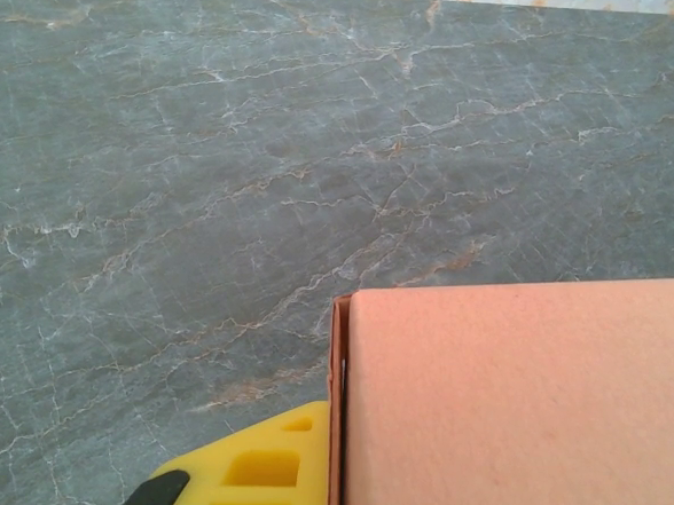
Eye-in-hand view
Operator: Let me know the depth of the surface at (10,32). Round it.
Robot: around 29 centimeters
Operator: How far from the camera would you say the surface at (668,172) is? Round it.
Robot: around 32 centimeters
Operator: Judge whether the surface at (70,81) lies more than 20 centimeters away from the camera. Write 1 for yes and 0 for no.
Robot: 1
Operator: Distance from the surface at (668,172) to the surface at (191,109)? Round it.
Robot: around 34 centimeters
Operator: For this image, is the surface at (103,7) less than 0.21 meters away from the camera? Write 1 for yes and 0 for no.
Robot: 0
